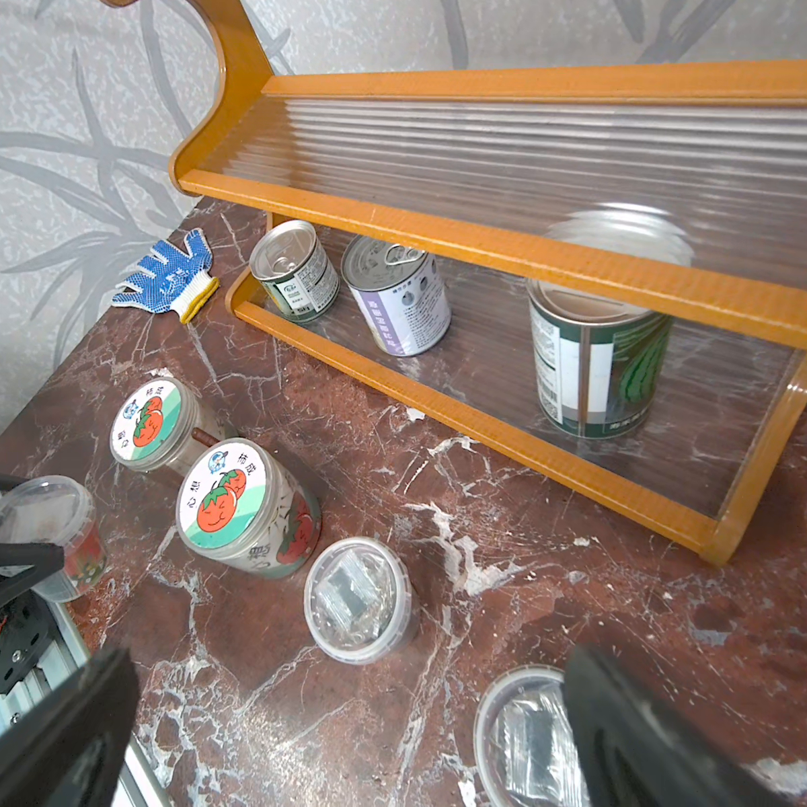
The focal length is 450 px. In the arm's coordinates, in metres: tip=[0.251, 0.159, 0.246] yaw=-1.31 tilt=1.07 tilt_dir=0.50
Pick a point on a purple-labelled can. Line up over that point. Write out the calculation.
Purple-labelled can: pixel (391, 276)
Spot straight below the gripper: (483, 695)
Gap right in the picture ≈ -0.028 m
Gap up in the picture ≈ 0.260 m
Picture right, in the arm's axes = (cos(yaw), sin(yaw)) = (cos(-1.31), sin(-1.31)) = (0.258, -0.966)
Picture up, in the arm's axes = (-sin(yaw), cos(yaw)) = (0.966, 0.258)
Move = gap right × picture right + gap up × picture up = -0.028 × (0.258, -0.966) + 0.260 × (0.966, 0.258) = (0.244, 0.094) m
Goal = tip + move = (0.251, 0.159) + (0.244, 0.094) = (0.495, 0.253) m
Length of the move = √(0.244² + 0.094²) = 0.261 m
Lined up before the move (within 0.02 m)? 0.261 ≥ 0.02, so no
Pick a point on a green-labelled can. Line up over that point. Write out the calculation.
Green-labelled can: pixel (598, 340)
Spot straight below the gripper: (483, 695)
Gap right in the picture ≈ 0.087 m
Gap up in the picture ≈ 0.143 m
Picture right, in the arm's axes = (cos(yaw), sin(yaw)) = (cos(-1.31), sin(-1.31)) = (0.258, -0.966)
Picture up, in the arm's axes = (-sin(yaw), cos(yaw)) = (0.966, 0.258)
Move = gap right × picture right + gap up × picture up = 0.087 × (0.258, -0.966) + 0.143 × (0.966, 0.258) = (0.161, -0.047) m
Goal = tip + move = (0.251, 0.159) + (0.161, -0.047) = (0.412, 0.112) m
Length of the move = √(0.161² + (-0.047)²) = 0.168 m
Lined up before the move (within 0.02 m)? 0.168 ≥ 0.02, so no
